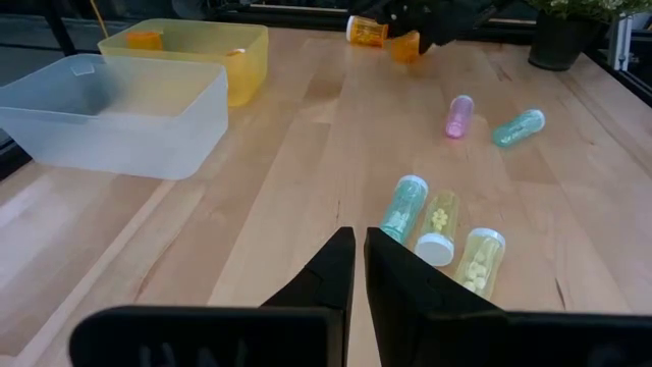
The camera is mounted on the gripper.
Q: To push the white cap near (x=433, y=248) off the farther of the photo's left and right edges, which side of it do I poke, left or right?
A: right
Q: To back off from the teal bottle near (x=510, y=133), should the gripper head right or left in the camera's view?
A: left
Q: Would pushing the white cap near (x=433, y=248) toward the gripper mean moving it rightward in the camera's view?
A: no
